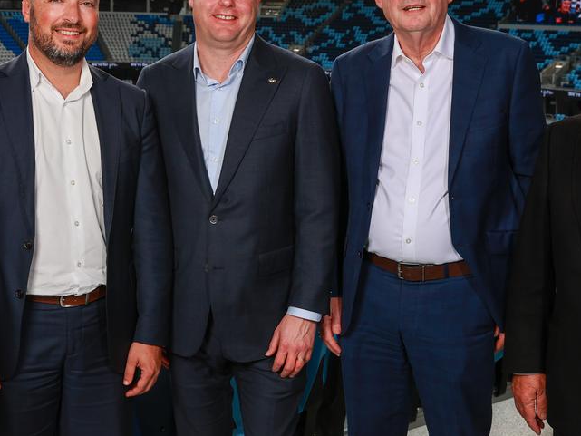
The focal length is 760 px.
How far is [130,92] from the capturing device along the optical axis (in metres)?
2.51

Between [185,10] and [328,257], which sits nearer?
[328,257]

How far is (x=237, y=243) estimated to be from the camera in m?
2.48

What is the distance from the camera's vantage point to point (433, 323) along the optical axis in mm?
2643

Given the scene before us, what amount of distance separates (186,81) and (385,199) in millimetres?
810

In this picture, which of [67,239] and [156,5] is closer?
[67,239]

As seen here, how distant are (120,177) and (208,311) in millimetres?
529

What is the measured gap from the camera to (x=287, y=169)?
254 centimetres

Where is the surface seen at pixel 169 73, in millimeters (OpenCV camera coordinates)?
(-424, -503, 2607)

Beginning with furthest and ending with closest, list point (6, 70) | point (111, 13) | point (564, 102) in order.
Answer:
point (111, 13) → point (564, 102) → point (6, 70)

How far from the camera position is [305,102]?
252 cm

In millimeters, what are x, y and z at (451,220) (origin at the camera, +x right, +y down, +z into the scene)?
(546, 8, 2601)

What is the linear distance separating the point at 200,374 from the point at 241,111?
2.92ft

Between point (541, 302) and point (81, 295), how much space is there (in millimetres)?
1492

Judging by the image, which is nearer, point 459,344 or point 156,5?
point 459,344

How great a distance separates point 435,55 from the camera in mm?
2685

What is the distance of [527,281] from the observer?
98.4 inches

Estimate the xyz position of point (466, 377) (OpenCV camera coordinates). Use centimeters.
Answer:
(60, 54, 266)

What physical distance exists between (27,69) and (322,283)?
1.20 meters

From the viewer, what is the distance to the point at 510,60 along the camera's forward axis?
265 centimetres

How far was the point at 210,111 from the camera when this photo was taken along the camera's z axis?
254 centimetres

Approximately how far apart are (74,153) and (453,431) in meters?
1.60

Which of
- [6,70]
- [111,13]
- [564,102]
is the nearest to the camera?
[6,70]
